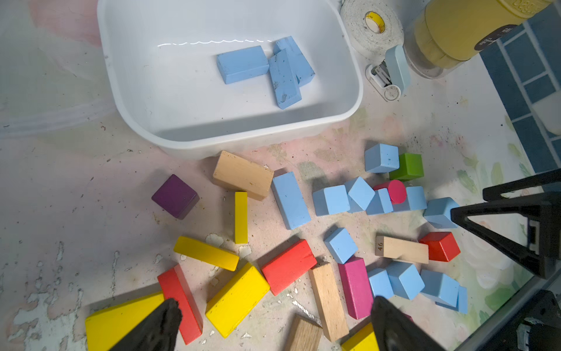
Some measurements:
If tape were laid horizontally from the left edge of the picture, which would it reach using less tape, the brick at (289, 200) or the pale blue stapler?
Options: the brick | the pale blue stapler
the brick
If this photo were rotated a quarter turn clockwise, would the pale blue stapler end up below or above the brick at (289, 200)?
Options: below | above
below
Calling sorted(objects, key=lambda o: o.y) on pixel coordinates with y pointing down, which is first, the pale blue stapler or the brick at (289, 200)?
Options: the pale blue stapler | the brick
the pale blue stapler
